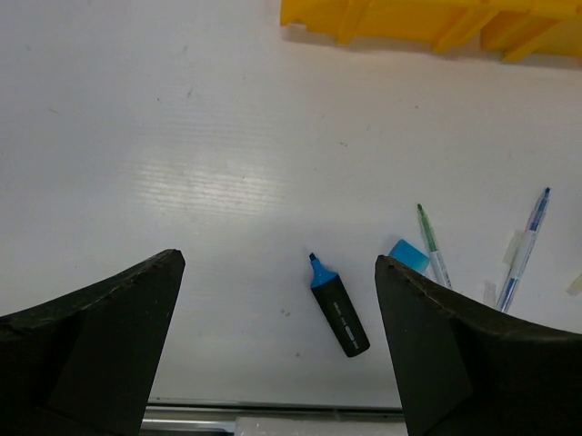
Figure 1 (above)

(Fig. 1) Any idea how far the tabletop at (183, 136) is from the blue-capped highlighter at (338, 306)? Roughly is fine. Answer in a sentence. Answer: My estimate is 201 millimetres.
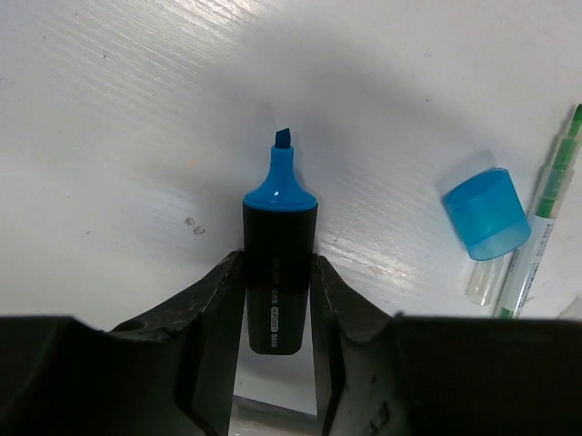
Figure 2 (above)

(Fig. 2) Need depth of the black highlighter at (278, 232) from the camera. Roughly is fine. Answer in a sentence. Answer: I'd say 130 millimetres.
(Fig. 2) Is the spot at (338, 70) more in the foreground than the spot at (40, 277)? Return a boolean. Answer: true
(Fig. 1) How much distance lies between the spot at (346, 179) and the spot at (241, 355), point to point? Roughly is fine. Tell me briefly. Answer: About 184 millimetres.
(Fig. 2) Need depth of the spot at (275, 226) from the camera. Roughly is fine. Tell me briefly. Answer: About 129 millimetres from the camera.
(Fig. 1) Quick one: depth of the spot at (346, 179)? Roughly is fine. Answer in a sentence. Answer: The camera is 323 millimetres from the spot at (346, 179).
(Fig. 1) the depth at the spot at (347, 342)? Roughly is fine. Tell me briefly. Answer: Looks like 313 millimetres.
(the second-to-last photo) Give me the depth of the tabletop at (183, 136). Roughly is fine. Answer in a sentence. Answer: That's 312 millimetres.
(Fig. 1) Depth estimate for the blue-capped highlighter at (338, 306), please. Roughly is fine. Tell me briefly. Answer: Looks like 310 millimetres.
